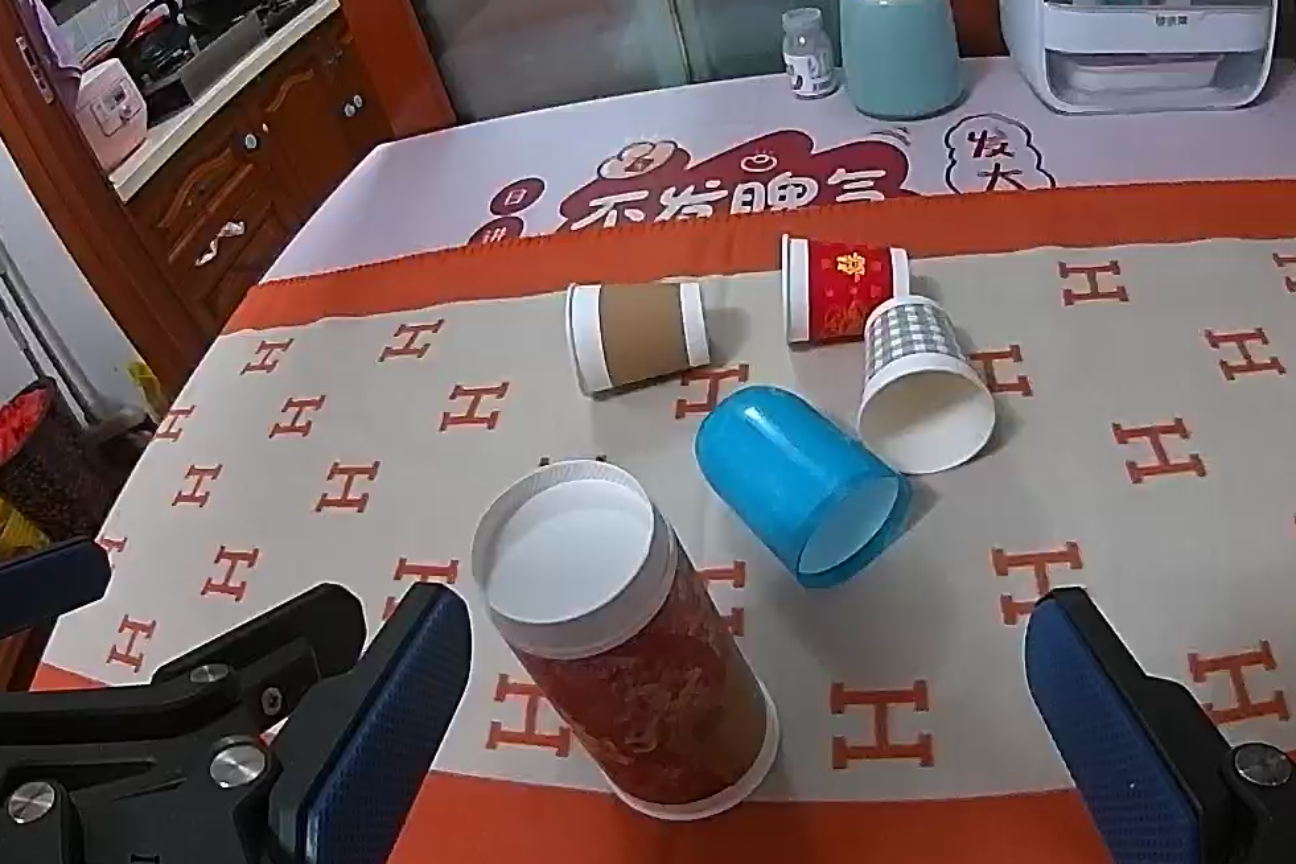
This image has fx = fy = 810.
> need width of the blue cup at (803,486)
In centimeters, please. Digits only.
7
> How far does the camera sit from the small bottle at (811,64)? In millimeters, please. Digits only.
822
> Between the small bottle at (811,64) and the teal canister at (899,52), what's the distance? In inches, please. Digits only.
5
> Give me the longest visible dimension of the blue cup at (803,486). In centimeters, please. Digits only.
12
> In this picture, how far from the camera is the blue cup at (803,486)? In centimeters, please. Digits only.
41
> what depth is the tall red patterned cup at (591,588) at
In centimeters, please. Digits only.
25
